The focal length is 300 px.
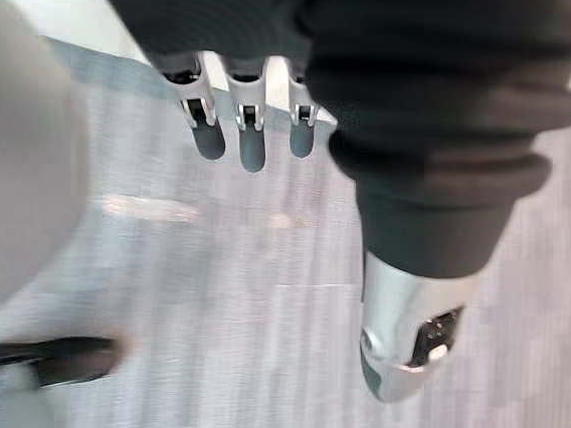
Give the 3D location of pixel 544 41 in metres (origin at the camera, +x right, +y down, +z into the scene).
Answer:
(0.039, -0.026, 0.044)

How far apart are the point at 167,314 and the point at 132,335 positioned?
62 mm

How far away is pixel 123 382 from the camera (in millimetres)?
539

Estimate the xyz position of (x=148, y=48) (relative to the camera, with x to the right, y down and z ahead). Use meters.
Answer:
(-0.036, -0.044, 0.084)

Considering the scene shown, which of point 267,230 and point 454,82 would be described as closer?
point 454,82

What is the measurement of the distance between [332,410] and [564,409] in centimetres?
107.1

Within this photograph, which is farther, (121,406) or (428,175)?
(121,406)

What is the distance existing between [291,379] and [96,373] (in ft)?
1.205

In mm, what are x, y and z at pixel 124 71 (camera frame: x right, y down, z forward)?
(-281, -249, 559)

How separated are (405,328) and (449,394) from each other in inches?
38.39

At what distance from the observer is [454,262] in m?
0.066

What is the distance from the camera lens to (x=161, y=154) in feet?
1.908

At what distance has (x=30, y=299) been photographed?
1.611 feet

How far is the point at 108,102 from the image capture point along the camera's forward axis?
0.545 metres

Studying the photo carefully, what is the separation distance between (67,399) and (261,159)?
564mm

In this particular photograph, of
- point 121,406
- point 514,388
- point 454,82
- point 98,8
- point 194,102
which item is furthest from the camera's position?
point 514,388

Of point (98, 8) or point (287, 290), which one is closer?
point (98, 8)

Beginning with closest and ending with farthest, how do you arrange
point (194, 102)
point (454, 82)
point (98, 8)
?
point (454, 82)
point (194, 102)
point (98, 8)

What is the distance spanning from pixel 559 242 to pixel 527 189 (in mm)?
1428

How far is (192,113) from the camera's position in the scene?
15.6 centimetres

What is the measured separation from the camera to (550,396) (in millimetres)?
1035

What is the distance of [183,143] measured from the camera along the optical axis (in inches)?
23.58

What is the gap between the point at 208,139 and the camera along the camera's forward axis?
172mm
